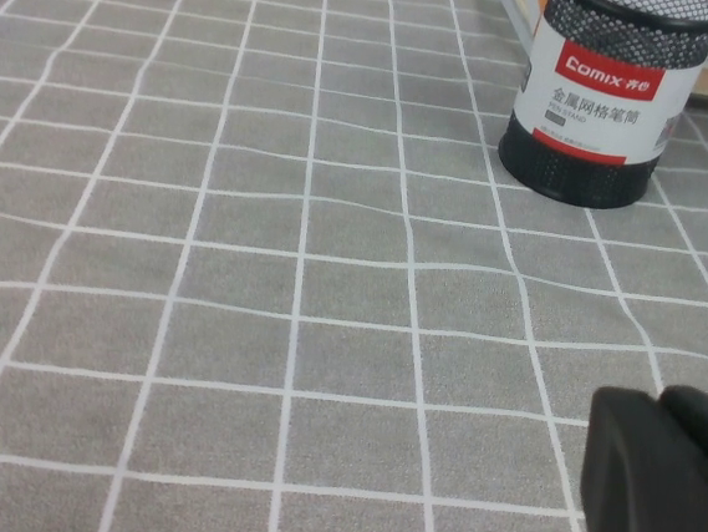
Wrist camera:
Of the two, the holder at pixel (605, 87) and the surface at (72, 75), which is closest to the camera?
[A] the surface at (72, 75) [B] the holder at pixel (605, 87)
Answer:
B
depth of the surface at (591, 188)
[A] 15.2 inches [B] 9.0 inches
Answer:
A
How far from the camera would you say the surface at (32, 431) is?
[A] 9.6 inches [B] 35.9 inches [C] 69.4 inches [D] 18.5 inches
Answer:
A
